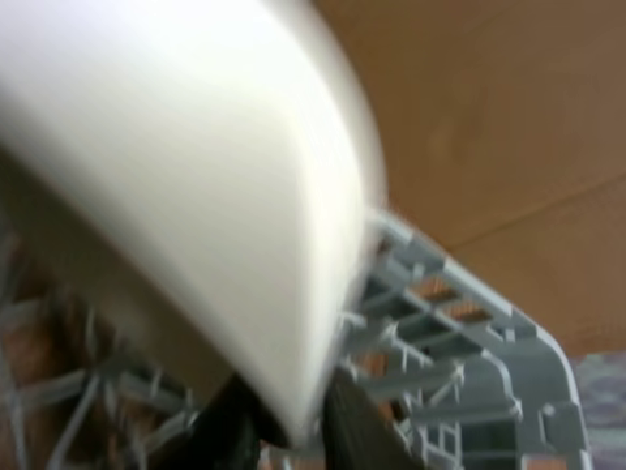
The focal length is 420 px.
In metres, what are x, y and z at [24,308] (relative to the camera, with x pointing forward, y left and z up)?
(0.187, 0.133, -0.034)

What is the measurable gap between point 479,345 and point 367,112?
20.2 cm

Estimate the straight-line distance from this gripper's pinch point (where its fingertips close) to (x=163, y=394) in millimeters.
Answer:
139

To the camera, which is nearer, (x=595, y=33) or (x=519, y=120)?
(x=595, y=33)

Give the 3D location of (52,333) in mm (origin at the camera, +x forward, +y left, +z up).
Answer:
(190, 122, -46)

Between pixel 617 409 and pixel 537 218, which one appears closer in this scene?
pixel 537 218

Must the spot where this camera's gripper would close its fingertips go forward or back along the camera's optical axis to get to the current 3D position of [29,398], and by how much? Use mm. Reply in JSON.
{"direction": "forward", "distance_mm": 80}

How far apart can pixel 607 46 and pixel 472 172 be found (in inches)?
4.93

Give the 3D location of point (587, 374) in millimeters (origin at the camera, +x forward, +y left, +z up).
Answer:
(518, -326, -165)

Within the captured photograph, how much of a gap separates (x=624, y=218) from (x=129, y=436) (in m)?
0.401

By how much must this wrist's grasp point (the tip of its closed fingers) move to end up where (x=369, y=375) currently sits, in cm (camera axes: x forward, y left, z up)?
(18.0, -4.1, -5.6)

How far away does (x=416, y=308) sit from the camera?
282mm

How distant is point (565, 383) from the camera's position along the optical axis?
284 millimetres

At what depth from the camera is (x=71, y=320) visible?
197 mm

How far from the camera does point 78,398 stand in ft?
0.607

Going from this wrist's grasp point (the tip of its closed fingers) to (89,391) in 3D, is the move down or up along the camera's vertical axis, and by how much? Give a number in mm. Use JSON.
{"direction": "down", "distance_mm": 37}

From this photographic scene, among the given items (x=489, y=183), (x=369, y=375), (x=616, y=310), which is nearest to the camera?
(x=369, y=375)

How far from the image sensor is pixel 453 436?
0.316 m

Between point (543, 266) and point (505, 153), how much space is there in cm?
13.6

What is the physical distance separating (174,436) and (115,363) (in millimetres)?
46

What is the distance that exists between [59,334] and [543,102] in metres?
0.347

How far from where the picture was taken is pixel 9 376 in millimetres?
174

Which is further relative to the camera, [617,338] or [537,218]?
[617,338]

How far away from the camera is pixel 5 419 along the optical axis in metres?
0.168

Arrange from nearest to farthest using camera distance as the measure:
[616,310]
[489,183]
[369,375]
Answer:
[369,375] < [489,183] < [616,310]

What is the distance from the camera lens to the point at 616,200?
1.168 feet

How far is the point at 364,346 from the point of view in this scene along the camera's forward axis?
0.715 feet
